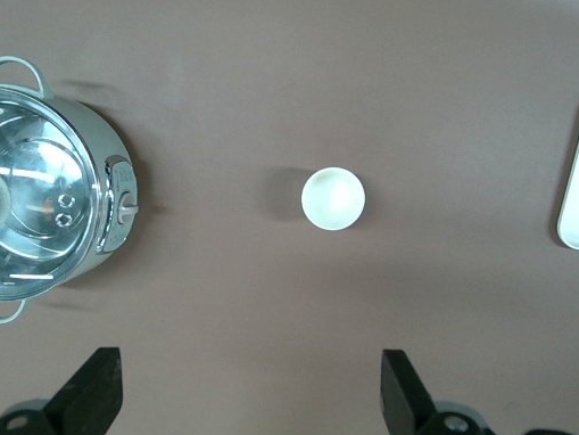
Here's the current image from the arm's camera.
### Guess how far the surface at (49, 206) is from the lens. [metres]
0.563 m.

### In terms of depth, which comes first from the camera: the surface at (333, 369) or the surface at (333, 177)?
The surface at (333, 177).

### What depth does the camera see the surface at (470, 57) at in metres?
0.598 m.

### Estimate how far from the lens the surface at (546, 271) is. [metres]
0.643 m.

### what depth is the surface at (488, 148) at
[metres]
0.616 m.

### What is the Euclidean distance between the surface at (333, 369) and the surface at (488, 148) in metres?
0.386 m.

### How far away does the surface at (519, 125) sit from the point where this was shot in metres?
0.612 m.

